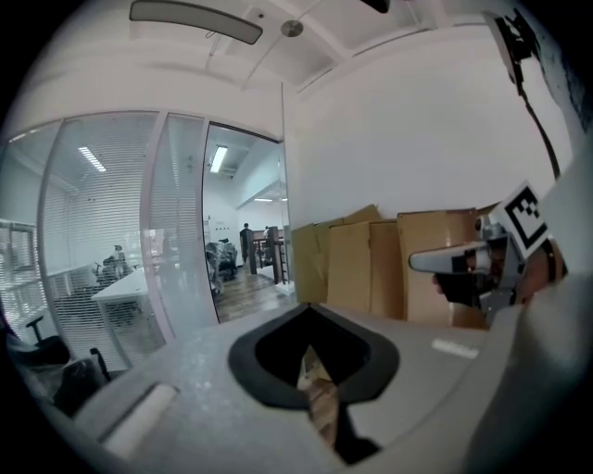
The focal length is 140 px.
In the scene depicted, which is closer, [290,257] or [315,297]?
[315,297]

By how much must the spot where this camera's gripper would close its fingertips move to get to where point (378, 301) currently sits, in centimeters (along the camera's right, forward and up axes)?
(46.1, 62.1, -35.0)

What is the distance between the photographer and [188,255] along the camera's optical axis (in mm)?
906

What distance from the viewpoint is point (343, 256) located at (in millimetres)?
909

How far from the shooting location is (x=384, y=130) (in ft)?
2.915

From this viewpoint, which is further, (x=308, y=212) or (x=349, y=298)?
(x=308, y=212)

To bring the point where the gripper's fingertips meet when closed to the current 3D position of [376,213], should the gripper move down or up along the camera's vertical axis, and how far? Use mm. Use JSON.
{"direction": "up", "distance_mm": 213}

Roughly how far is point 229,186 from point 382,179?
14.479 feet

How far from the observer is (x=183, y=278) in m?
0.868

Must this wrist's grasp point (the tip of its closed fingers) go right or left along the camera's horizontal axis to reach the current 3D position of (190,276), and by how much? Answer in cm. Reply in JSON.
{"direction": "left", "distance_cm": 87.2}

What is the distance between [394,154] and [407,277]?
0.900 metres

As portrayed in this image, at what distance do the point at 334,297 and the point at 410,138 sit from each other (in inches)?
51.11

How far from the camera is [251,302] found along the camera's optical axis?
1.997 metres

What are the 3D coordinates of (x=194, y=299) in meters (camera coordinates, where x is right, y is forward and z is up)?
(-0.858, 0.902, -0.523)

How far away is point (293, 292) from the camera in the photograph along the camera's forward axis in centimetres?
154.8

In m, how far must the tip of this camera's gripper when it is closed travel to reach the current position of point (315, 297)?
1.143

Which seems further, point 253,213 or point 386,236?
point 253,213

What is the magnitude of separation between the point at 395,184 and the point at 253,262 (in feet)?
11.399

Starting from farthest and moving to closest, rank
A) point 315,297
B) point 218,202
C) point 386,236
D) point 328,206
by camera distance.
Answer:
point 218,202
point 328,206
point 315,297
point 386,236

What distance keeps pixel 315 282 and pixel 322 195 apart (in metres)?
0.864

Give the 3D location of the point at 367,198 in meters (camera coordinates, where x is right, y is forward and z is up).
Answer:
(0.549, 1.066, 0.299)

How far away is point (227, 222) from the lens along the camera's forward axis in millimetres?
4007

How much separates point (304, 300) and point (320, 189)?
112.9cm

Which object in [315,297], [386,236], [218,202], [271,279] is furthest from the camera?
[218,202]

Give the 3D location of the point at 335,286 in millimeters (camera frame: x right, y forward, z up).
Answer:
(236, 888, -349)

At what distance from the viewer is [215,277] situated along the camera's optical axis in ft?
6.660

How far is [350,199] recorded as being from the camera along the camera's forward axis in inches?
46.39
